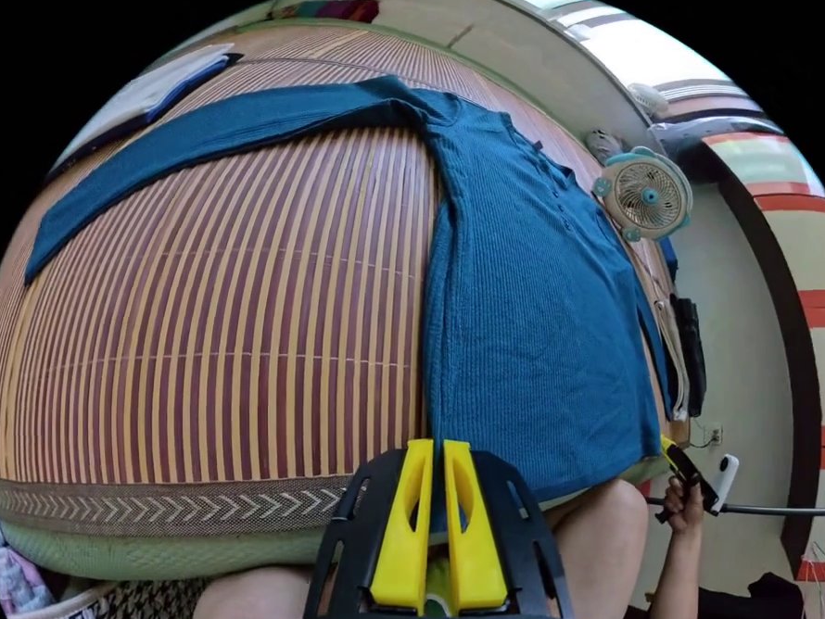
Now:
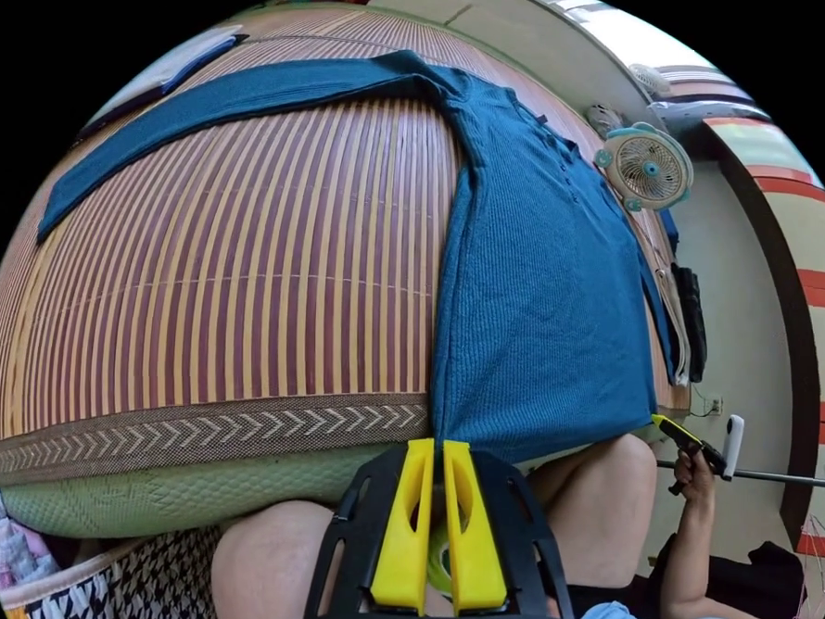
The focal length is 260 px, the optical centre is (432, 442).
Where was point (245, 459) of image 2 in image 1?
[207, 536]
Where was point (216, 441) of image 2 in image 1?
[180, 519]
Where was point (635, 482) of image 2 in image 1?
[623, 531]
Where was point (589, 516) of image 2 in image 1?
[574, 567]
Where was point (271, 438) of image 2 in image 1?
[229, 519]
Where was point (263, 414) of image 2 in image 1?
[221, 496]
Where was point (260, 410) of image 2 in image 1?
[217, 492]
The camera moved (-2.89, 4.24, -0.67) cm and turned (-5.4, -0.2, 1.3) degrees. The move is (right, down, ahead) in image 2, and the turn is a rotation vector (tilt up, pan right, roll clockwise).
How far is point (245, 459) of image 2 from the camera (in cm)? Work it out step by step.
In image 1: (207, 536)
Lens distortion: too large to triangulate
Depth ≈ 13.9 cm
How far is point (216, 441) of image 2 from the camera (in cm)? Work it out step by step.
In image 1: (180, 519)
Lens distortion: too large to triangulate
Depth ≈ 12.6 cm
